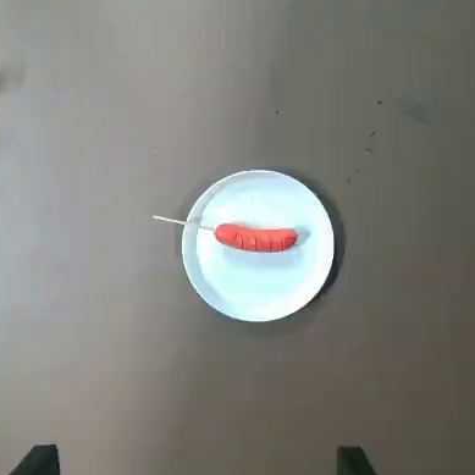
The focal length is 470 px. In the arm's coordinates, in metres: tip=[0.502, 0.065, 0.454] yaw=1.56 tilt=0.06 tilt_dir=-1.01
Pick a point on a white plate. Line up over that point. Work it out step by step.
White plate: at (248, 286)
Going straight down, the gripper lands at: (238, 277)
Gap right in the picture ≈ 0.012 m
Gap up in the picture ≈ -0.012 m
Picture right, in the arm's axes = (cos(yaw), sin(yaw)) = (cos(1.56), sin(1.56)) = (0.011, 1.000)
Picture up, in the arm's axes = (-sin(yaw), cos(yaw)) = (-1.000, 0.011)
Move = gap right × picture right + gap up × picture up = 0.012 × (0.011, 1.000) + (-0.012) × (-1.000, 0.011) = (0.012, 0.012) m
Target = tip + move = (0.502, 0.065) + (0.012, 0.012) = (0.514, 0.077) m
Length of the move = √(0.012² + 0.012²) = 0.017 m
Lined up before moving (within 0.02 m)? 0.017 < 0.02, so yes
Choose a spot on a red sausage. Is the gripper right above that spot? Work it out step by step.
Red sausage: at (238, 237)
Going straight down, the gripper lands at: (238, 277)
Gap right in the picture ≈ 0.001 m
Gap up in the picture ≈ 0.051 m
Picture right, in the arm's axes = (cos(yaw), sin(yaw)) = (cos(1.56), sin(1.56)) = (0.011, 1.000)
Picture up, in the arm's axes = (-sin(yaw), cos(yaw)) = (-1.000, 0.011)
Move = gap right × picture right + gap up × picture up = 0.001 × (0.011, 1.000) + 0.051 × (-1.000, 0.011) = (-0.051, 0.002) m
Target = tip + move = (0.502, 0.065) + (-0.051, 0.002) = (0.451, 0.067) m
Length of the move = √((-0.051)² + 0.002²) = 0.051 m
Lined up (within 0.02 m)? 0.051 ≥ 0.02, so no
